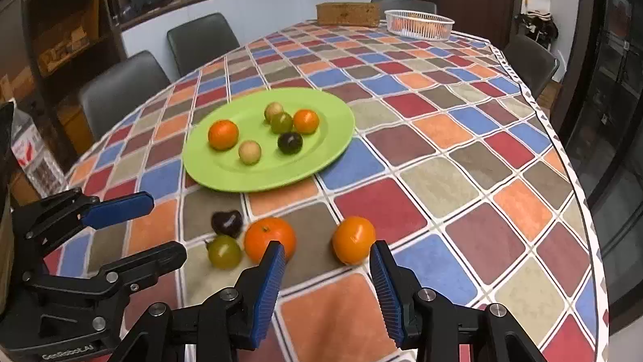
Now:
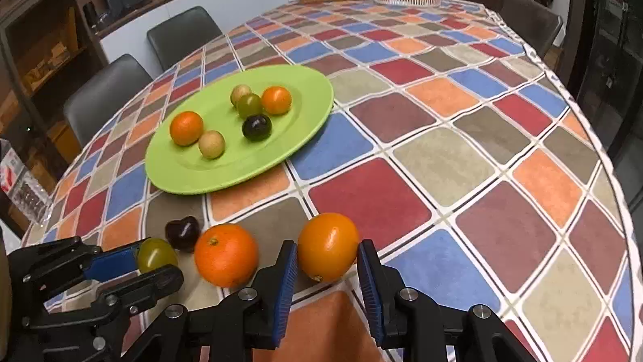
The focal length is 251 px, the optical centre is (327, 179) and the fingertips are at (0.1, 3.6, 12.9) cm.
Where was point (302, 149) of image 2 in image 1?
[328, 165]
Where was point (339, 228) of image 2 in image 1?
[365, 223]
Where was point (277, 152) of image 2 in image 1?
[308, 166]
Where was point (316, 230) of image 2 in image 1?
[348, 224]
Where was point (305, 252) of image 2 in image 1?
[339, 242]
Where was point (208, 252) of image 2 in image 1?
[260, 236]
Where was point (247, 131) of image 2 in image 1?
[282, 145]
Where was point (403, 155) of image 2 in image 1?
[408, 177]
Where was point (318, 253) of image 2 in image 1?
[350, 240]
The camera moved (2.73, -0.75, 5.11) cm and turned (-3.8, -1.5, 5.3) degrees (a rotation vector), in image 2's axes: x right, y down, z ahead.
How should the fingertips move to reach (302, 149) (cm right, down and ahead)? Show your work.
Same point in image 1: (328, 165)
Lens distortion: small
With the camera's turn undone = (328, 165) rotated by (3.8, 1.5, -5.3) degrees = (333, 148)
Parallax in x = 333 - 302 = 31 px
Pixels from centre = 333 - 327 = 6 px
Depth = (focal length · move right - pixels from centre · move ahead) / parallax = (251 · 2.73 - 6 · 5.11) / 31 = (685.23 - 30.66) / 31 = 654.57 / 31 = 21.1 cm
Right of the camera = (x - centre x) · depth / focal length = (302 - 327) · 21.1 / 251 = -2.1 cm
Down from the camera = (y - centre y) · depth / focal length = (149 - 179) · 21.1 / 251 = -2.5 cm
From the fingertips = (right, down, depth) - fingertips = (-2.1, -2.5, 21.1) - (0.1, 3.6, 12.9) = (-2.2, -6.1, 8.2) cm
Between the fingers? no
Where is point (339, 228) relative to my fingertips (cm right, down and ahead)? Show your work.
Same point in image 1: (365, 223)
Lens distortion: small
With the camera's turn undone = (365, 223) rotated by (3.8, 1.5, -5.3) degrees = (375, 202)
Parallax in x = 375 - 339 = 36 px
Pixels from centre = 375 - 327 = 48 px
Depth = (focal length · move right - pixels from centre · move ahead) / parallax = (251 · 2.73 - 48 · 5.11) / 36 = (685.23 - 245.28) / 36 = 439.95 / 36 = 12.2 cm
Right of the camera = (x - centre x) · depth / focal length = (339 - 327) · 12.2 / 251 = 0.6 cm
Down from the camera = (y - centre y) · depth / focal length = (228 - 179) · 12.2 / 251 = 2.4 cm
From the fingertips = (right, down, depth) - fingertips = (0.6, 2.4, 12.2) - (0.1, 3.6, 12.9) = (0.5, -1.2, -0.7) cm
Between the fingers? maybe
